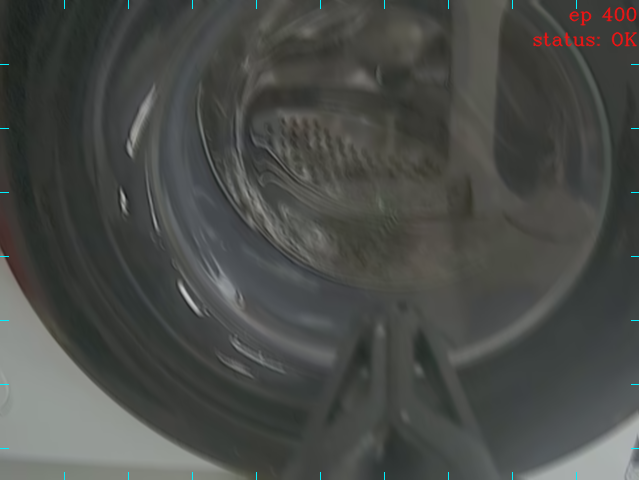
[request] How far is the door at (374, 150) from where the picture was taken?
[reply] 50.2 cm
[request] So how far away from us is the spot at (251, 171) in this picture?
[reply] 52.7 cm
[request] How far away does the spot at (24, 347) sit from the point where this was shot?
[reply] 59.0 cm
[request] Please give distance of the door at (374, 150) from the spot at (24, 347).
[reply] 34.8 cm
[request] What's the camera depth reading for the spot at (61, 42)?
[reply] 40.9 cm
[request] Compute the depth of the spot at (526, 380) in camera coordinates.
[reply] 46.7 cm
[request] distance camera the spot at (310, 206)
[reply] 53.7 cm
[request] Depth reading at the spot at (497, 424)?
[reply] 47.6 cm
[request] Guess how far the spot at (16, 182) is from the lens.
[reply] 44.9 cm
